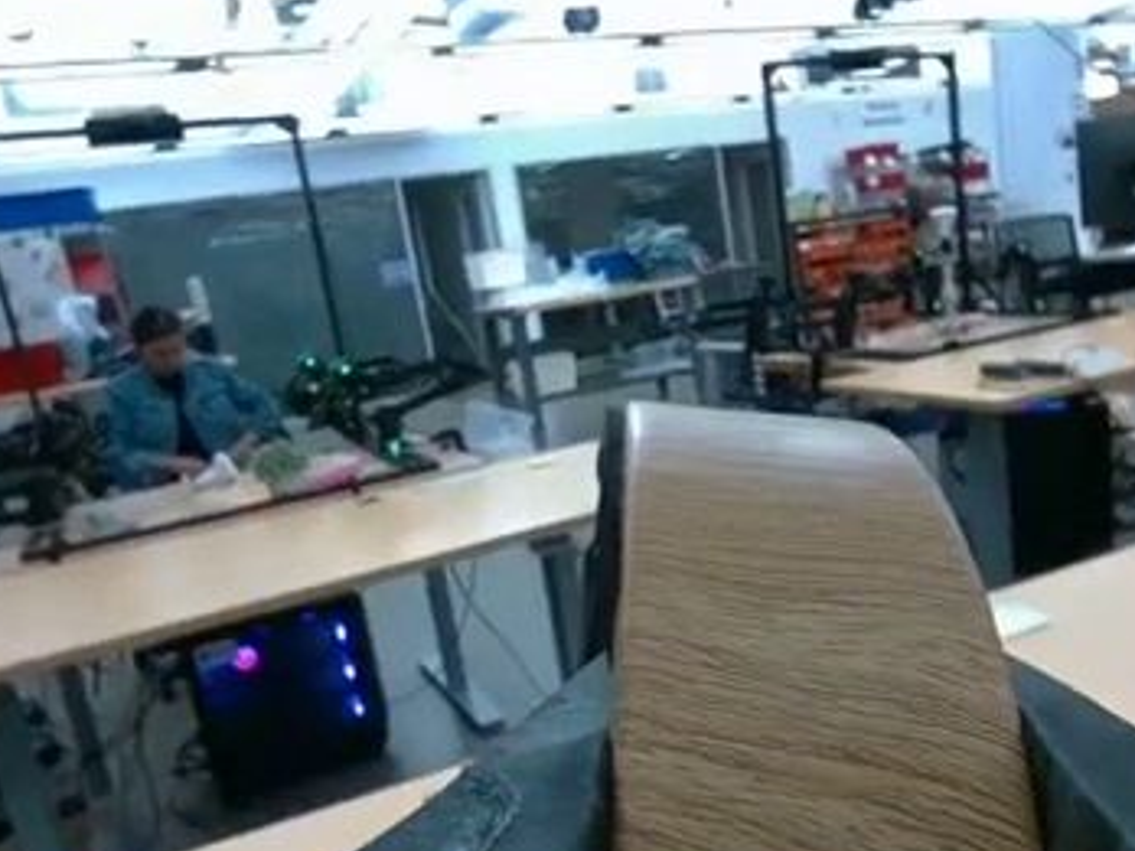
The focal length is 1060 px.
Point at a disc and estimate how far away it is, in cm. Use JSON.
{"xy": [807, 725], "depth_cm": 8.9}
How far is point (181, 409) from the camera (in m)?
3.565
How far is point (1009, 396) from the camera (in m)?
2.765
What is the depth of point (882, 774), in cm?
8.7
